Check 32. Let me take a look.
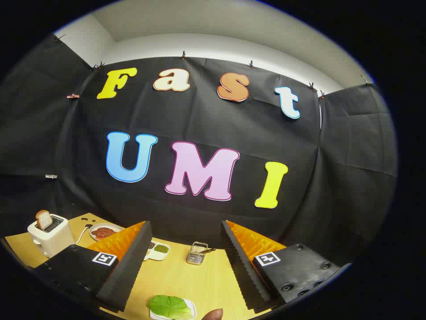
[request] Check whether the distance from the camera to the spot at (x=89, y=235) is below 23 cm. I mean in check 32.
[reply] no
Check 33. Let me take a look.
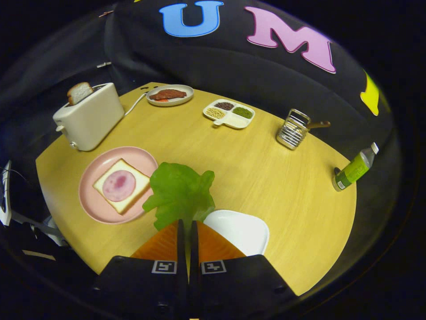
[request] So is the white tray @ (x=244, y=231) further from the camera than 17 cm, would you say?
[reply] yes
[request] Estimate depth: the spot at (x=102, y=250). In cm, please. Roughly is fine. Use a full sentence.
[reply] The spot at (x=102, y=250) sits 17 cm from the camera.
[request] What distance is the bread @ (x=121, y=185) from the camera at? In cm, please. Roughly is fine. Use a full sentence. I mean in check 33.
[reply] From where the picture was taken, the bread @ (x=121, y=185) is about 24 cm away.
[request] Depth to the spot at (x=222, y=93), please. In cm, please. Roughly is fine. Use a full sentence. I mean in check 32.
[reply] From the lens, the spot at (x=222, y=93) is about 77 cm away.
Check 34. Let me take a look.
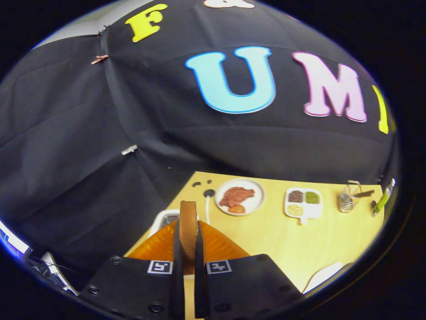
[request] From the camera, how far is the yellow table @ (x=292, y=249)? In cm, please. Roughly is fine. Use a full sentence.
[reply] The distance from the camera to the yellow table @ (x=292, y=249) comes out to 32 cm.
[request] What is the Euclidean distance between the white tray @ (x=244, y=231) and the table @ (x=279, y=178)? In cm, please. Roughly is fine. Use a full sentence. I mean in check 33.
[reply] Measured in 3D, the distance from the white tray @ (x=244, y=231) to the table @ (x=279, y=178) is 17 cm.
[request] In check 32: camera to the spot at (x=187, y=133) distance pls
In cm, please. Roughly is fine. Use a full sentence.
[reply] The camera is separated from the spot at (x=187, y=133) by 73 cm.
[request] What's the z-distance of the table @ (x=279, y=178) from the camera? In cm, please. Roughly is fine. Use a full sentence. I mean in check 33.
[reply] The table @ (x=279, y=178) is at a depth of 33 cm.
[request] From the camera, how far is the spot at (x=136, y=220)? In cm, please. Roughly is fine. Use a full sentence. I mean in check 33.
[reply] The range from the camera to the spot at (x=136, y=220) is 23 cm.
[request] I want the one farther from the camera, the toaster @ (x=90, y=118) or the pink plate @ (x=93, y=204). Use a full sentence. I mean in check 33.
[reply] For the toaster @ (x=90, y=118) versus the pink plate @ (x=93, y=204), the deeper object is the toaster.
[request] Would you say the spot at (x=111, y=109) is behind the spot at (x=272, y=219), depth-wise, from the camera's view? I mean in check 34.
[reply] yes
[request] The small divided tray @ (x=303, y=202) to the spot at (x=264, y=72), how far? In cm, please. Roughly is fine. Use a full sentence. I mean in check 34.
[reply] The estimated distance from the spot at (x=264, y=72) to the small divided tray @ (x=303, y=202) is 56 cm.
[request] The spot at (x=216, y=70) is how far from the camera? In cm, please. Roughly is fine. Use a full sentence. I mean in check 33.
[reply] Relative to the camera, the spot at (x=216, y=70) sits at a depth of 52 cm.
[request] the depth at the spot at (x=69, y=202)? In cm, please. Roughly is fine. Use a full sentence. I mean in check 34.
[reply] The spot at (x=69, y=202) is at a depth of 42 cm.
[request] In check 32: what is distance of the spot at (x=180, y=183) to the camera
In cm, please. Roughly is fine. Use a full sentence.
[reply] Along the camera's viewing axis, the spot at (x=180, y=183) is 71 cm out.
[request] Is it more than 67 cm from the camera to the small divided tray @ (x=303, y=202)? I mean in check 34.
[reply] no
